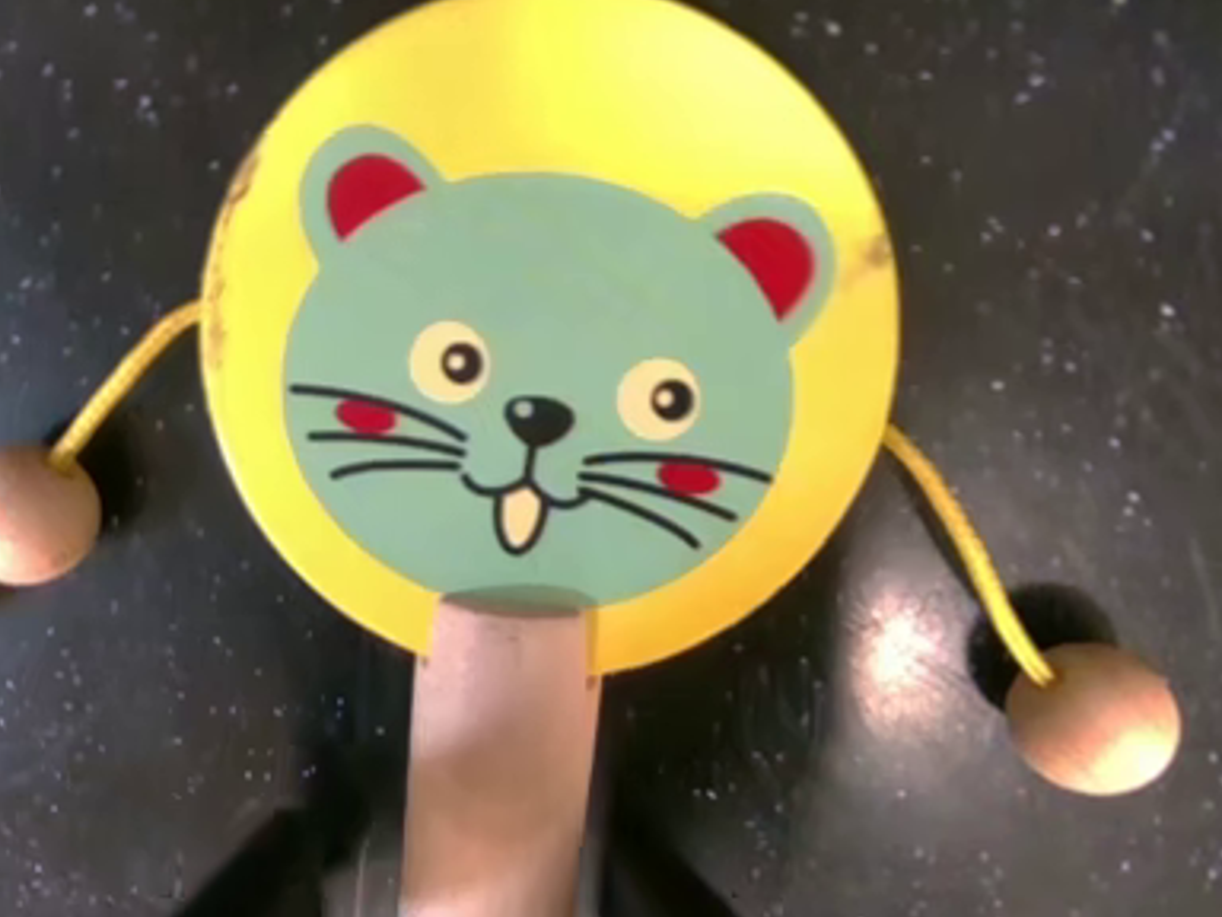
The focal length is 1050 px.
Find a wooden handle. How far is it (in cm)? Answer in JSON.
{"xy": [501, 676], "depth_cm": 7.4}
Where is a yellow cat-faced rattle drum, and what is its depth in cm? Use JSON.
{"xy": [545, 316], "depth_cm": 7.0}
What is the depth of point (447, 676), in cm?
7.5
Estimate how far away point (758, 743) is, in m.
0.092
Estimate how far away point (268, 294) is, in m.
0.072
